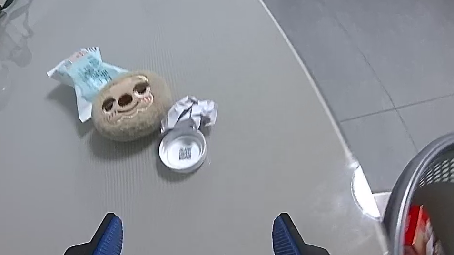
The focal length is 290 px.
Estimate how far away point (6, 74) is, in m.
0.420
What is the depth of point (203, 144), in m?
0.244
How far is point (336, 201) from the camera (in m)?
0.204
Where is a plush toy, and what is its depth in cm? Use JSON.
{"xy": [130, 106], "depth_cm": 24.4}
